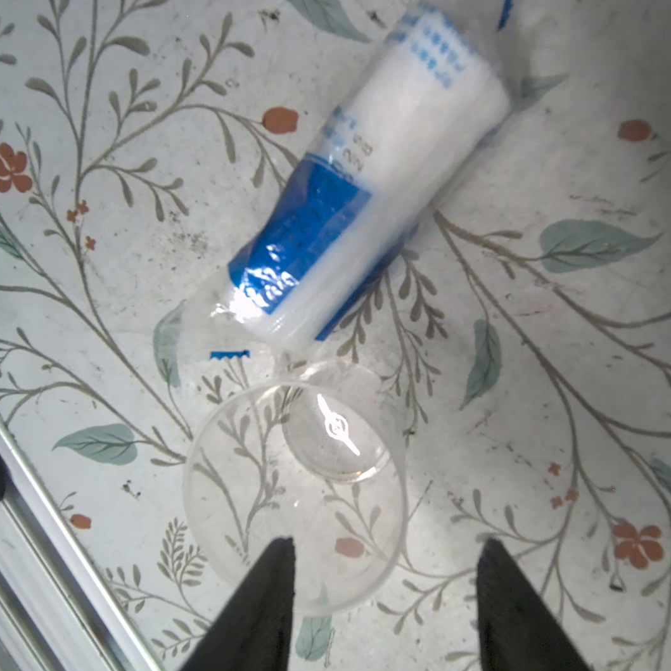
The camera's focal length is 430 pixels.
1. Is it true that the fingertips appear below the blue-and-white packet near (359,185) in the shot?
yes
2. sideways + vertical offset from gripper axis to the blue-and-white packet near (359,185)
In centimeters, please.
left 0.5; up 6.9
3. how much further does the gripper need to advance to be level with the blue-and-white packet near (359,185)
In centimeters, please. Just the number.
4.1
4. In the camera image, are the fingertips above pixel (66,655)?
yes
